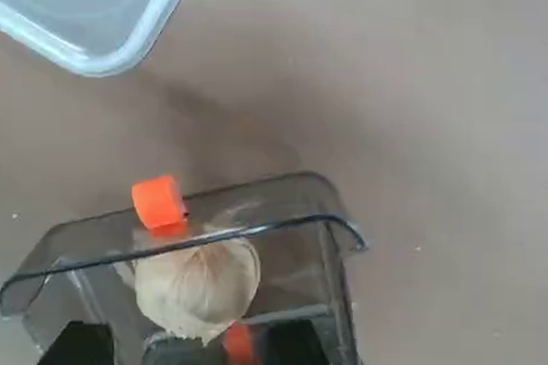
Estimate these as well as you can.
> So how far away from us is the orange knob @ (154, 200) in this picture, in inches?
6.4 in
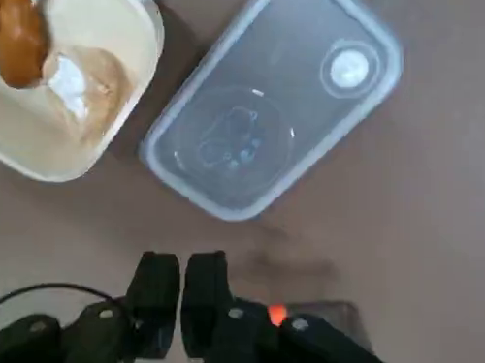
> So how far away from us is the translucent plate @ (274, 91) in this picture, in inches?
10.7 in
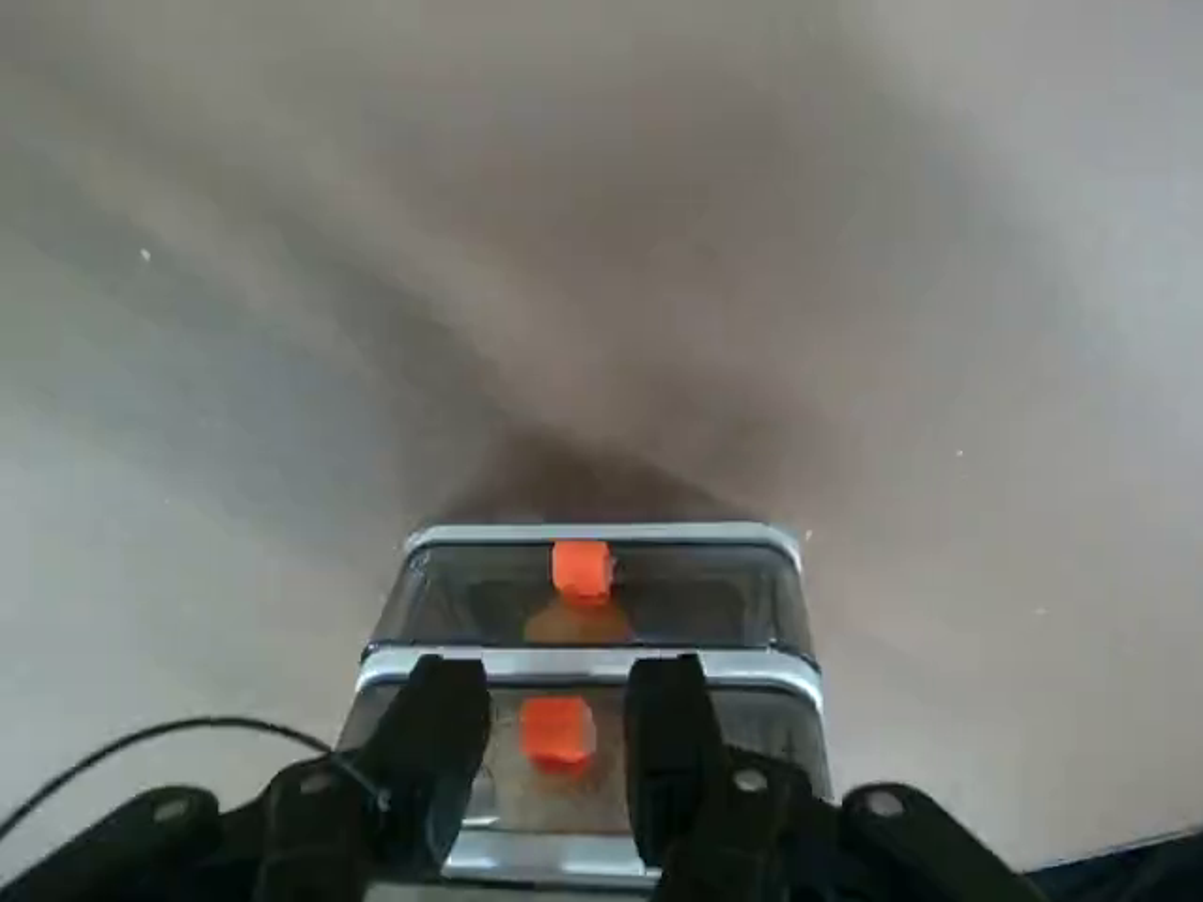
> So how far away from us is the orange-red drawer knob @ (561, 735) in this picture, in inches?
6.6 in
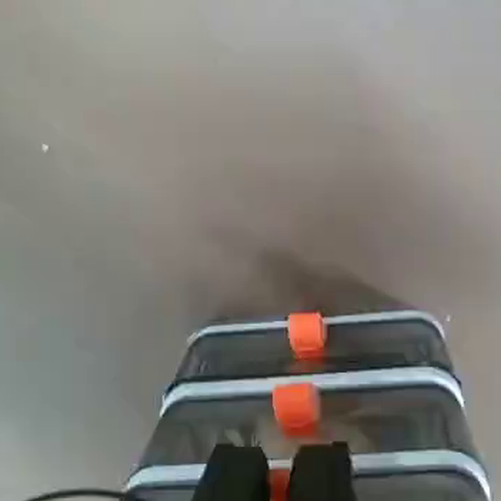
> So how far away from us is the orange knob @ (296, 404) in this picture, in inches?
8.1 in
